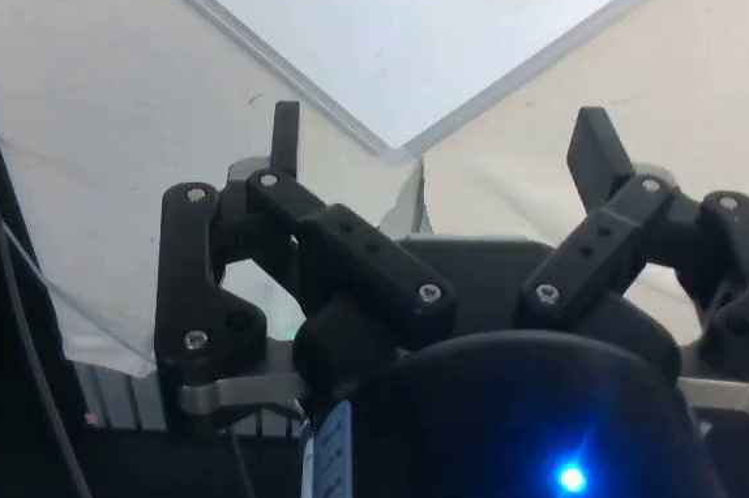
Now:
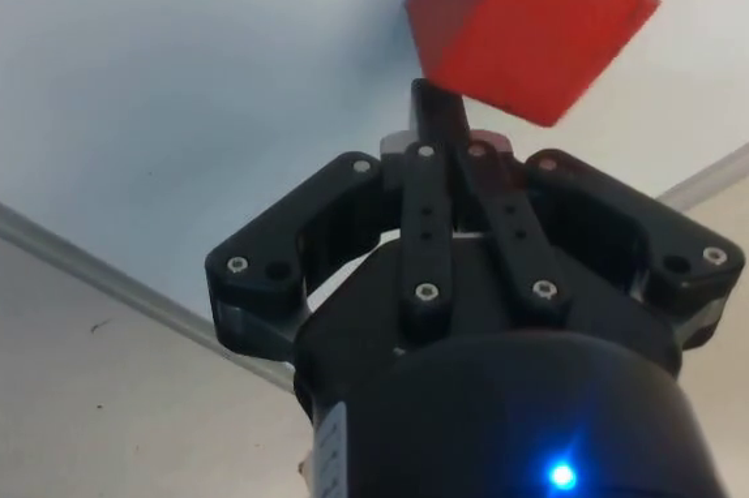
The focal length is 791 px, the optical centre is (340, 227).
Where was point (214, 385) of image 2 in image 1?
[325, 149]
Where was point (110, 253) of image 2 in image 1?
[269, 34]
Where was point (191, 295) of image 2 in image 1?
[316, 69]
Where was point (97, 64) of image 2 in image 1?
out of view
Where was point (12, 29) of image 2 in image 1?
out of view
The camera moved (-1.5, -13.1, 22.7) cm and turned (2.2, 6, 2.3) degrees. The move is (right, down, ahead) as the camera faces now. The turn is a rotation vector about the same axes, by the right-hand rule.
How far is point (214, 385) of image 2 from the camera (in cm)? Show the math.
Same point in image 1: (325, 149)
Lens distortion: small
Corrected for the turn = (325, 149) rotated by (-2.2, -6, -2.3) degrees = (239, 181)
Parallax in y = 181 - 385 = -204 px
Pixels from centre = 181 - 227 = -46 px
Depth = (focal length · move down - pixels from centre · move ahead) / parallax = (791 · (-13.1) - (-46) · 22.7) / (-204) = (-10362.1 - (-1044.2)) / (-204) = -9317.9 / (-204) = 45.7 cm
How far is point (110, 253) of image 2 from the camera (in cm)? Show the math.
Same point in image 1: (269, 34)
Lens distortion: small
Corrected for the turn = (269, 34) rotated by (-2.2, -6, -2.3) degrees = (178, 68)
Parallax in y = 68 - 253 = -185 px
Pixels from centre = 68 - 227 = -159 px
Depth = (focal length · move down - pixels from centre · move ahead) / parallax = (791 · (-13.1) - (-159) · 22.7) / (-185) = (-10362.1 - (-3609.3)) / (-185) = -6752.8 / (-185) = 36.5 cm
